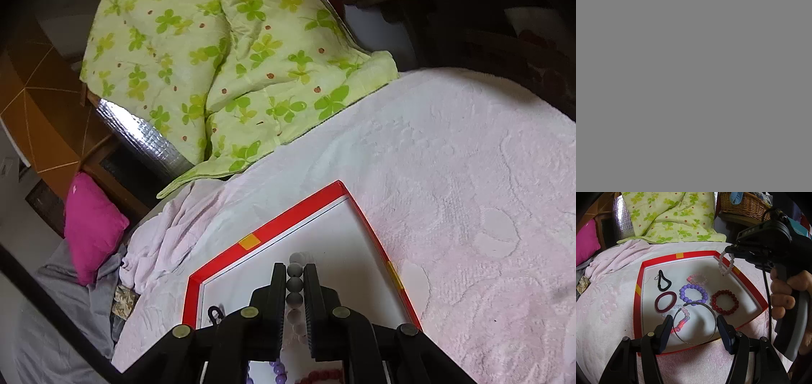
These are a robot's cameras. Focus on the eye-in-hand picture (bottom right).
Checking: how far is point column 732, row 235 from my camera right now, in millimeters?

833mm

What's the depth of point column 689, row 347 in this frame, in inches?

4.9in

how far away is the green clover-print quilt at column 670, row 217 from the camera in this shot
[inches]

19.9in

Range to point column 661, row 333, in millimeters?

79mm

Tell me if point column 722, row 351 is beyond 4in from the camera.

yes

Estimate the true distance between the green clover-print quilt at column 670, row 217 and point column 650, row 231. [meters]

0.197m

